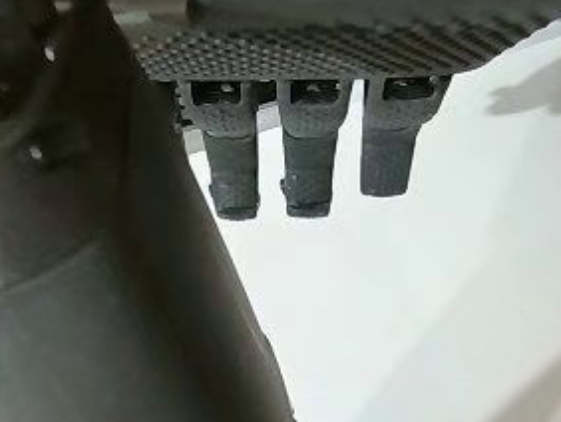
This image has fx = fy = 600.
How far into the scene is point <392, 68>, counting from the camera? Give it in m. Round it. 0.09 m.
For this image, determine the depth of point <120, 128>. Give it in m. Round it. 0.06 m.
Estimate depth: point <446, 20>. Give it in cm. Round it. 7 cm.
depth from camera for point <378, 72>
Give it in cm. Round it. 9 cm.
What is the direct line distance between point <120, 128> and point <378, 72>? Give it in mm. 49 mm.
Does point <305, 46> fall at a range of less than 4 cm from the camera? No.
